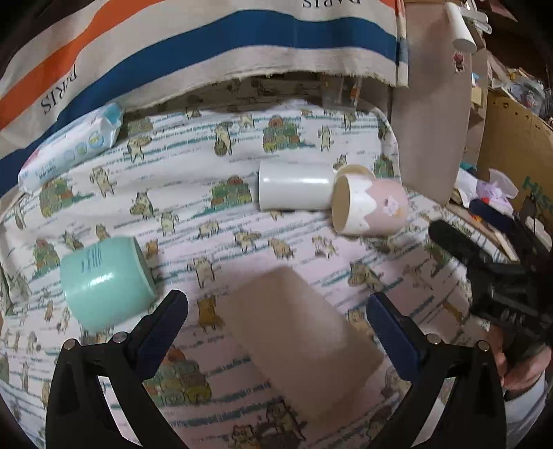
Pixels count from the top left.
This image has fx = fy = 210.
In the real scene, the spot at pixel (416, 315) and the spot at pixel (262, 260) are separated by 19 cm, point to point.
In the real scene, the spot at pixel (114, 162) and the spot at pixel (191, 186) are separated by 13 cm, point to point.
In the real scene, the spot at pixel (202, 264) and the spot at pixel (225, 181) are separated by 15 cm, point to point.
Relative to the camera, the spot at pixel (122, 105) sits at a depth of 25 cm.
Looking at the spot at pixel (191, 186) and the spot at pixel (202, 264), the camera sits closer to the spot at pixel (202, 264).
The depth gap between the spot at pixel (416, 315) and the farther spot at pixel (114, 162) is 5 cm.
